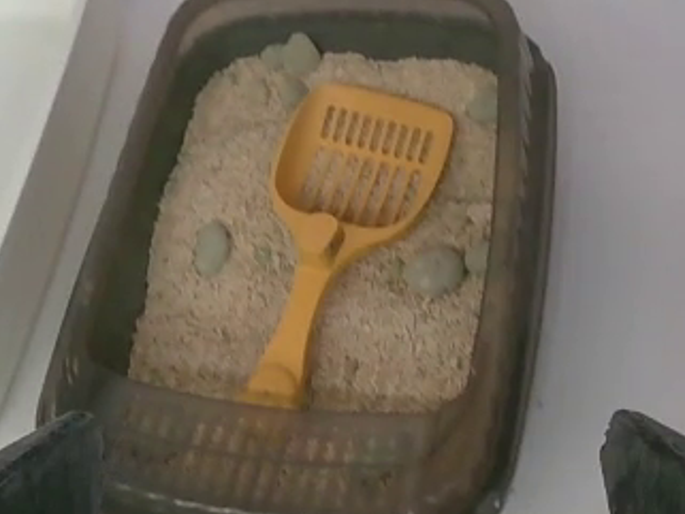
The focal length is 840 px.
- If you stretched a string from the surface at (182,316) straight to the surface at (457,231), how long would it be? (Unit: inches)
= 7.1
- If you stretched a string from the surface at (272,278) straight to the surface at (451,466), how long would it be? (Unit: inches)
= 7.9
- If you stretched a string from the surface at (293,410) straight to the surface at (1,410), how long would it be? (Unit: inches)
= 8.5
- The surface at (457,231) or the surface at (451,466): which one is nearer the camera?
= surface at (451,466)
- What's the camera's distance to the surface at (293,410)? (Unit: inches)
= 16.7
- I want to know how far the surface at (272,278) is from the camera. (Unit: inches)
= 21.0
